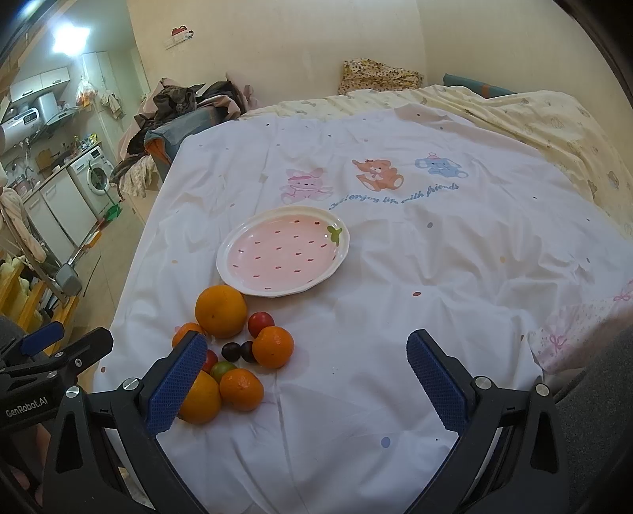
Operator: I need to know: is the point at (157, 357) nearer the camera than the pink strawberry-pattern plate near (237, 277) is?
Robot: Yep
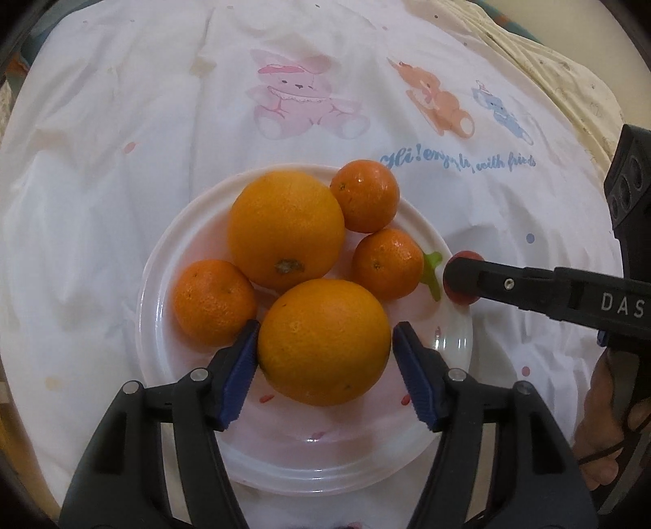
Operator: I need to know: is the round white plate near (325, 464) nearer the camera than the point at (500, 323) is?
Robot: Yep
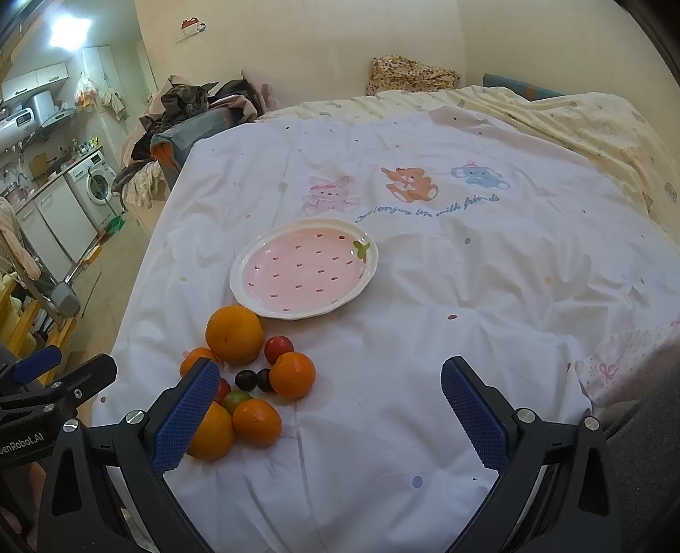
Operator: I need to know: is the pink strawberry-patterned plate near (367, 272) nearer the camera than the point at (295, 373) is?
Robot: Nope
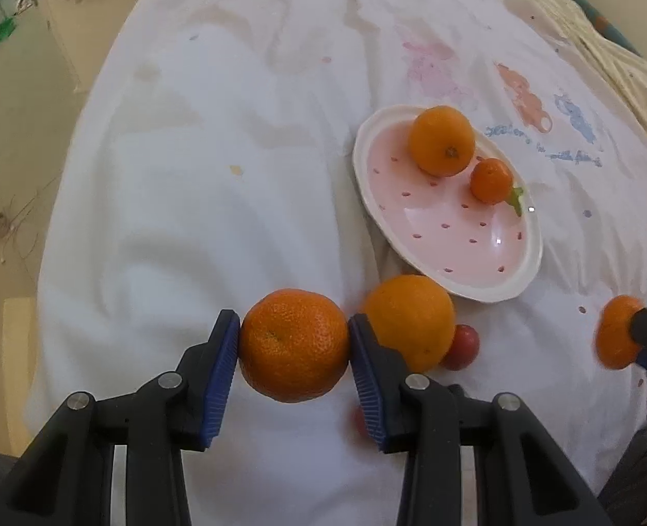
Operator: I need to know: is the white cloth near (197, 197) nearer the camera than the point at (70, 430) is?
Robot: Nope
